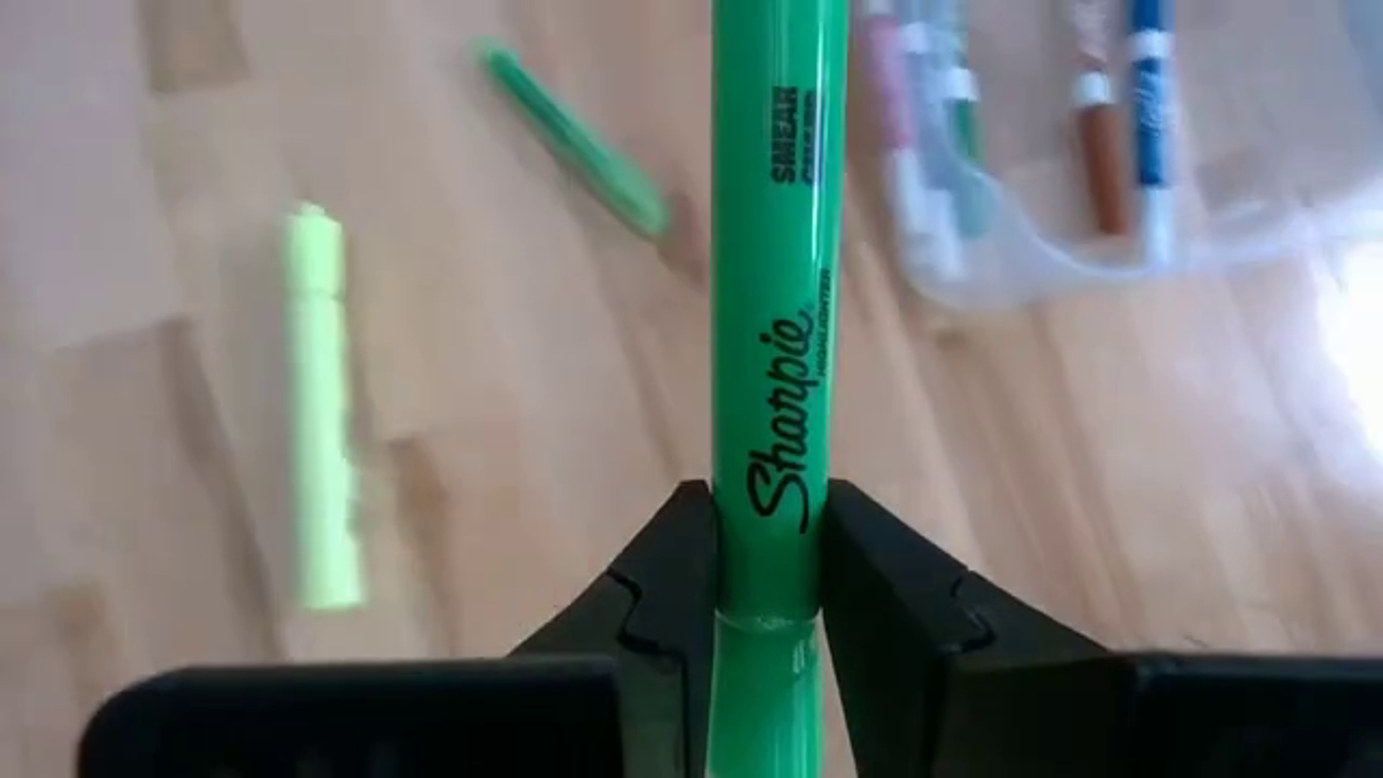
The bright green marker located at (325, 476) length? I need it in inches. Around 4.6 in, longest side.
What's the distance from my viewpoint to the bright green marker located at (325, 476)? I need it in inches. 7.9 in or so.
